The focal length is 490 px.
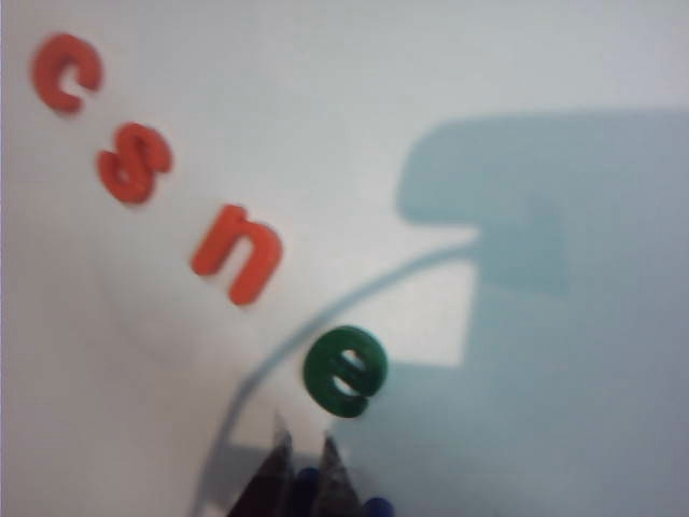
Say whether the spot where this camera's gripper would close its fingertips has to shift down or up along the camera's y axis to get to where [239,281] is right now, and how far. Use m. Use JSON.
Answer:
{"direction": "up", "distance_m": 0.030}

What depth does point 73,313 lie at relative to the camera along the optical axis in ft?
0.54

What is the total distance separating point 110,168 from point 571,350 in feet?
0.47

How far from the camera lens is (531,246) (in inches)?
4.91

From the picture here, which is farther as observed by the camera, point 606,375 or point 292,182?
point 292,182

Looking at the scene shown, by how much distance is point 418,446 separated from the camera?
0.13 metres

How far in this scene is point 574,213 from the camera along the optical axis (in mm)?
122

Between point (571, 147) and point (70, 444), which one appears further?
point (70, 444)

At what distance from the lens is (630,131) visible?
0.12 meters

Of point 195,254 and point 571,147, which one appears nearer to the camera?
point 571,147

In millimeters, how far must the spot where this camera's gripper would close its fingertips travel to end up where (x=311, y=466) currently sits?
53

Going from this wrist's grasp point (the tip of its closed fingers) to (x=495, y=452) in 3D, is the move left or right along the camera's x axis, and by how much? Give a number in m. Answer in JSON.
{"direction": "right", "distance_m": 0.047}

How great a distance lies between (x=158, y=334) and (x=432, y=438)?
90mm

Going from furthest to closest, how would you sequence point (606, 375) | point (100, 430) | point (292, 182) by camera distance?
point (100, 430)
point (292, 182)
point (606, 375)

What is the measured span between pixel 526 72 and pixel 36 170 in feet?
0.52

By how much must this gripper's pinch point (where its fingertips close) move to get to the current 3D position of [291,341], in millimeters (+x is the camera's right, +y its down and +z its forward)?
(-9, -12, 48)

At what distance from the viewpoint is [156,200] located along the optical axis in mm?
155

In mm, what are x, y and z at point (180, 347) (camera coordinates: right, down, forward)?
(-53, 28, 154)

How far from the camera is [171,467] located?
156mm

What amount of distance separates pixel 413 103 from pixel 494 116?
0.02 meters

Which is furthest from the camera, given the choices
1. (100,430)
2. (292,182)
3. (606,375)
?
(100,430)

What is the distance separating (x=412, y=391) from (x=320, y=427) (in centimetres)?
3.0

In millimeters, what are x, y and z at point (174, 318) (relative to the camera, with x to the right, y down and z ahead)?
(-55, 19, 154)

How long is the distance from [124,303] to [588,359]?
0.14 metres

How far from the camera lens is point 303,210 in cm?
14.1

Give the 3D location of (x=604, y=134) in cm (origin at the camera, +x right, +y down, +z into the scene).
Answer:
(6.1, -3.0, 11.9)

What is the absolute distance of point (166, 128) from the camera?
15.3cm
